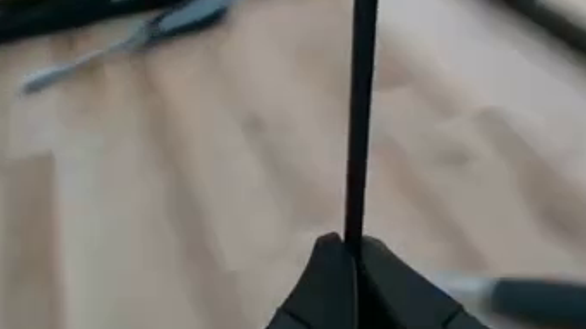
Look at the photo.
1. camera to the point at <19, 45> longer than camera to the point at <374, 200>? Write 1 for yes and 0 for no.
1
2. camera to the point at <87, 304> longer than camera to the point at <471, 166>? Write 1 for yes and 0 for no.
0
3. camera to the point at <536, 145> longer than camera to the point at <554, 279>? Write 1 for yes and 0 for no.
1
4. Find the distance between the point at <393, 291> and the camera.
7.9 cm
